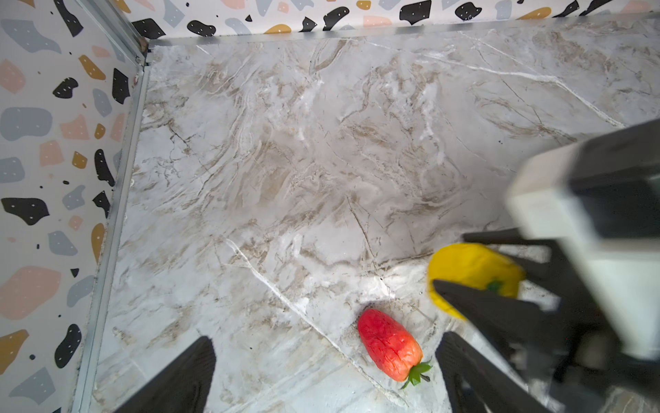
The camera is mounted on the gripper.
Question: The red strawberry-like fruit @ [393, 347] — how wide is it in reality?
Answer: I'd put it at 5 cm.

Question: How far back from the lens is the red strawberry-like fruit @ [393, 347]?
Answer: Looks like 25 cm.

